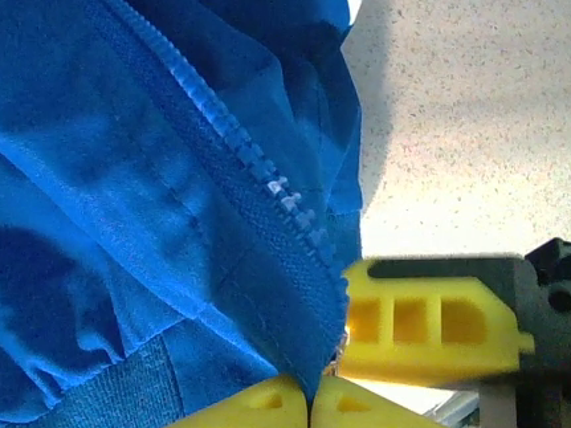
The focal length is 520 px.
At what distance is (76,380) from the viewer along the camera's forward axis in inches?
5.61

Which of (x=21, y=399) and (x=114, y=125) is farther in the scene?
(x=21, y=399)

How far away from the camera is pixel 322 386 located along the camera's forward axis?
0.274 ft

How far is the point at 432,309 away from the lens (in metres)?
0.122

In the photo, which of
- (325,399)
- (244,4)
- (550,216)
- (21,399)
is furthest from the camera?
(550,216)

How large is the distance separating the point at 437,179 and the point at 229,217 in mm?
310

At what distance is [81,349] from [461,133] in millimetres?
330

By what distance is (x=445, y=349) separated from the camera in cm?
11.9

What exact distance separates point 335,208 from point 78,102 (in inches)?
7.42

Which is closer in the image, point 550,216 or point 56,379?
point 56,379

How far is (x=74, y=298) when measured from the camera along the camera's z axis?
0.144 metres

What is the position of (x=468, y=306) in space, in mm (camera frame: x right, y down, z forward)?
(43, 22, 121)

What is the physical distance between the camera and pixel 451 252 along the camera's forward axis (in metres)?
0.395

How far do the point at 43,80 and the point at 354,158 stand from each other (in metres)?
0.204

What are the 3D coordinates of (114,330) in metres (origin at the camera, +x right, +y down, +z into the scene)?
(-0.047, 0.032, 0.144)

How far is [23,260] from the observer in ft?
0.477

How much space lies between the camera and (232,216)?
9.5cm

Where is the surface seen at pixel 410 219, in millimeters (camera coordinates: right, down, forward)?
(89, 4, 364)

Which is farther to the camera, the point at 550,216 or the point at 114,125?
the point at 550,216

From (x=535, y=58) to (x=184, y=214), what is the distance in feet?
1.455

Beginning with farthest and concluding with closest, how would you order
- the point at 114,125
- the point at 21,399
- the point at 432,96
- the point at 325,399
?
the point at 432,96, the point at 21,399, the point at 114,125, the point at 325,399

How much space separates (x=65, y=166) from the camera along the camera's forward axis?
0.359 feet

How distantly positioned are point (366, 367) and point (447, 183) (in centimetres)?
28.4
